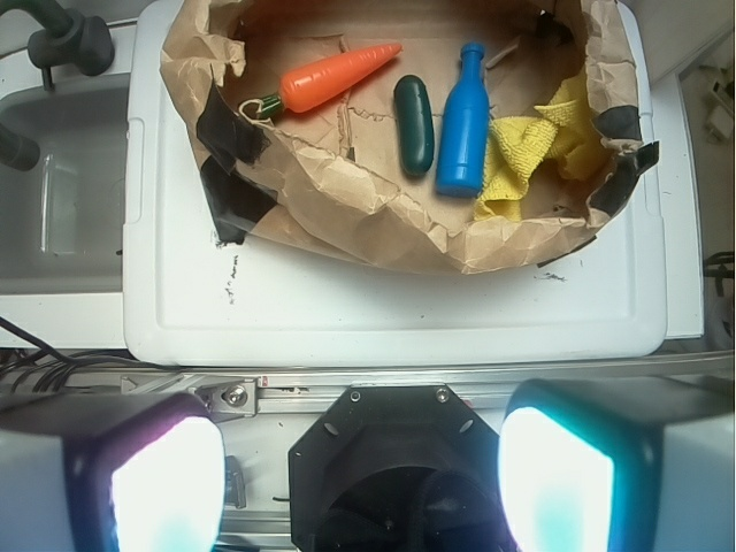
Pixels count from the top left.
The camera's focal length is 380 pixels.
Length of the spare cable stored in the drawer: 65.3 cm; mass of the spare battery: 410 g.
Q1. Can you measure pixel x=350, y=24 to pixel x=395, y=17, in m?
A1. 0.04

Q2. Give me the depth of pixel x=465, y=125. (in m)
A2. 0.29

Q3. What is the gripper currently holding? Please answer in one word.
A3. Nothing

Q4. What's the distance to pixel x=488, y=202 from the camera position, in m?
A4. 0.30

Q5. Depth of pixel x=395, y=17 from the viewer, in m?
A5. 0.32

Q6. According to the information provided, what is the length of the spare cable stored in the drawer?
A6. 65.3 cm

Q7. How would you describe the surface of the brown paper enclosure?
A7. The brown paper has a creased and wrinkled surface.

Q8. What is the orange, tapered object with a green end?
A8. A toy carrot

